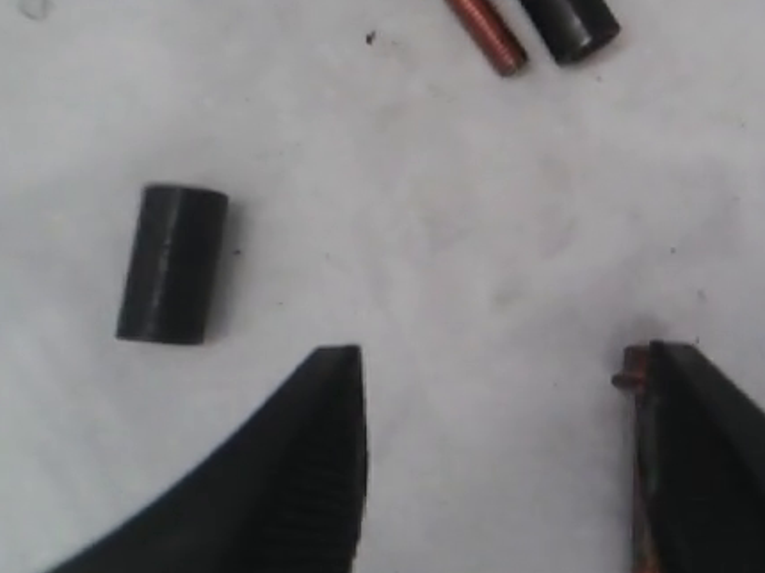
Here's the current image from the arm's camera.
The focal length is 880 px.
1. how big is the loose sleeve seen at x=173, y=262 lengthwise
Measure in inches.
1.3in
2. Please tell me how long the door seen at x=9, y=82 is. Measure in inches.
not in frame
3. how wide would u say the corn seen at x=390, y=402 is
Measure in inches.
corn not found
